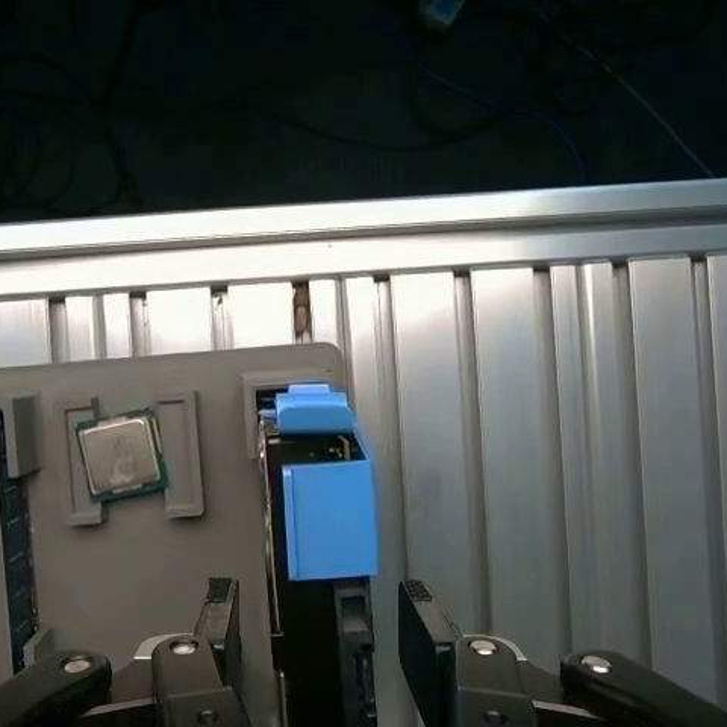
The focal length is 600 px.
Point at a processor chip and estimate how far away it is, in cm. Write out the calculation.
Pixel: (121, 446)
Endpoints: (113, 416), (131, 493)
Size in pixels = √((131 − 113)² + (493 − 416)²) = 79 px
Real size ≈ 3.6 cm
Depth = focal length × real size ÷ size in pixels = 600 × 3.6 ÷ 79 = 27.3 cm
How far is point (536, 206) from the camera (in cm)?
29.1
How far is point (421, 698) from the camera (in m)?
0.122
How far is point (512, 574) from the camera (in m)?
0.295
